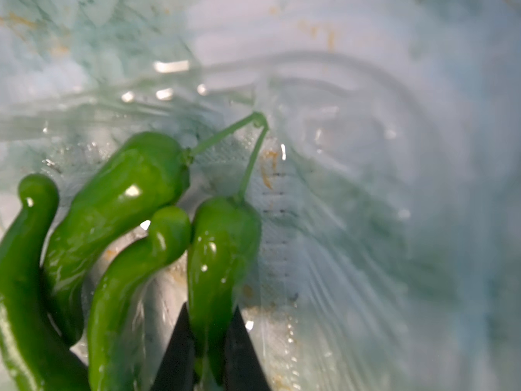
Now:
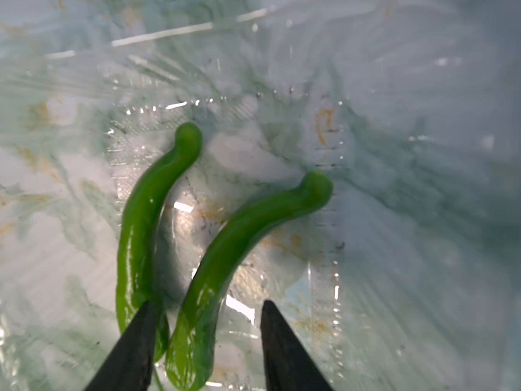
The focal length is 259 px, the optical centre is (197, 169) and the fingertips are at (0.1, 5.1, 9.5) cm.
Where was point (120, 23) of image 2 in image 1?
[46, 56]
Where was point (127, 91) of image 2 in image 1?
[59, 129]
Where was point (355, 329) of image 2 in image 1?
[314, 387]
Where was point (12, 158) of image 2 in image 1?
out of view
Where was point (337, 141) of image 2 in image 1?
[284, 186]
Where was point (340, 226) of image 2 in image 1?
[292, 276]
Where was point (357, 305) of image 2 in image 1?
[316, 360]
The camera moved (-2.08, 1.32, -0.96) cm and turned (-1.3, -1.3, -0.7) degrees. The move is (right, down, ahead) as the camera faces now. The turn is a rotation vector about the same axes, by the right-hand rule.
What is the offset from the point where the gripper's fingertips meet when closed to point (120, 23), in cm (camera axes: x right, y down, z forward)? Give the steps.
Same point in image 1: (46, 56)
Lens distortion: small
Without the rotation = (46, 56) rotated by (1.3, 1.3, 0.7) degrees = (54, 49)
Disparity in x = 54 − 120 = -66 px
Pixels from centre = 54 − 197 = -143 px
Depth = (focal length × move right − pixels from centre × move ahead) / disparity = (259 × (-2.08) − (-143) × (-0.96)) / (-66) = (-538.72 − 137.28) / (-66) = -676 / (-66) = 10.2 cm
Right of the camera ≈ -3.1 cm
Down from the camera ≈ -5.4 cm
Offset = (right, down, depth) − fingertips = (-3.1, -5.4, 10.2) − (0.1, 5.1, 9.5) = (-3.2, -10.5, 0.7) cm
Is that point where the fingertips would close? no
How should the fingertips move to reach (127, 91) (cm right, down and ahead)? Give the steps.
Same point in image 1: (59, 129)
Lens distortion: small
Without the rotation = (59, 129) rotated by (1.3, 1.3, 0.7) degrees = (66, 122)
Disparity in x = 66 − 127 = -61 px
Pixels from centre = 66 − 197 = -131 px
Depth = (focal length × move right − pixels from centre × move ahead) / disparity = (259 × (-2.08) − (-131) × (-0.96)) / (-61) = (-538.72 − 125.76) / (-61) = -664.48 / (-61) = 10.9 cm
Right of the camera ≈ -3.0 cm
Down from the camera ≈ -3.1 cm
Offset = (right, down, depth) − fingertips = (-3.0, -3.1, 10.9) − (0.1, 5.1, 9.5) = (-3.1, -8.2, 1.4) cm
Is that point where the fingertips would close? no
